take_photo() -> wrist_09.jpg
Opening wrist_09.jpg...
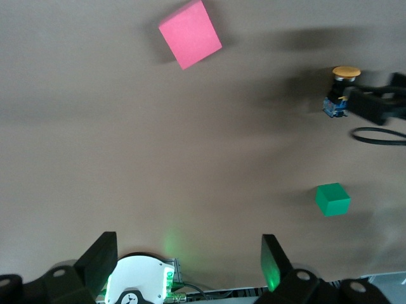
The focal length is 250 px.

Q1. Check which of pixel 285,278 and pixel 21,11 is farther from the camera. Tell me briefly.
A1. Pixel 21,11 is the more distant one.

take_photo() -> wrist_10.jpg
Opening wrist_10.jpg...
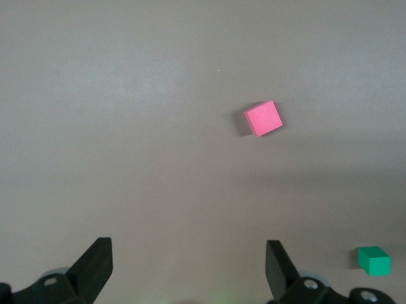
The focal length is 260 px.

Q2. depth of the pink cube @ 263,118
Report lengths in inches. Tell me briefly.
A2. I'd estimate 22.2 in.

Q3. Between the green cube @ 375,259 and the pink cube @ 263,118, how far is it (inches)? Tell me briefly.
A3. It's about 17.6 in.

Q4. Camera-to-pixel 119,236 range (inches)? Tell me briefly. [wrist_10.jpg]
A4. It's roughly 27.0 in from the lens.

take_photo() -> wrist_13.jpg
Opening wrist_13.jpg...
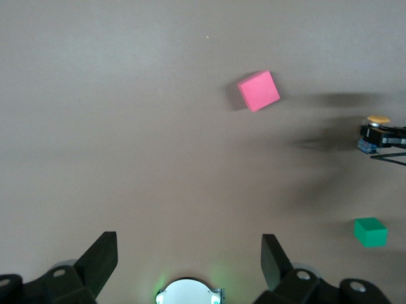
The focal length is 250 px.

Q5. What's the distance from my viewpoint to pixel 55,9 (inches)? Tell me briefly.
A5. Estimated at 19.3 in.

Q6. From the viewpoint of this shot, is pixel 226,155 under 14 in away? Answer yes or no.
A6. no

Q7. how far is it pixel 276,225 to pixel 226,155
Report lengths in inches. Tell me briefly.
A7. ~9.3 in

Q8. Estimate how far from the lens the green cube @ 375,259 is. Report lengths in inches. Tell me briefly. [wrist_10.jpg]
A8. 24.6 in.

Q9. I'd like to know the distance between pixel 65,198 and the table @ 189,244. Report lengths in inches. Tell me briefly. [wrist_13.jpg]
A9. Approximately 13.7 in.

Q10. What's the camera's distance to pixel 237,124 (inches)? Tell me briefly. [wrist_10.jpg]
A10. Depth: 24.7 in.

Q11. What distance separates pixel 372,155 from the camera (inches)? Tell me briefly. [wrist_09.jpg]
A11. It's roughly 20.4 in from the lens.

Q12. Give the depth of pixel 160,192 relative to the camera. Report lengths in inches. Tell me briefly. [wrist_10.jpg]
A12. Roughly 26.1 in.

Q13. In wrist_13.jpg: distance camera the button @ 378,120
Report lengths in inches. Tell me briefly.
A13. Around 20.1 in.

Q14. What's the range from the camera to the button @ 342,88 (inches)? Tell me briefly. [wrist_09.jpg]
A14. 15.3 in or so.

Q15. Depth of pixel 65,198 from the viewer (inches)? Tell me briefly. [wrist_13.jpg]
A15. It's roughly 24.9 in from the lens.

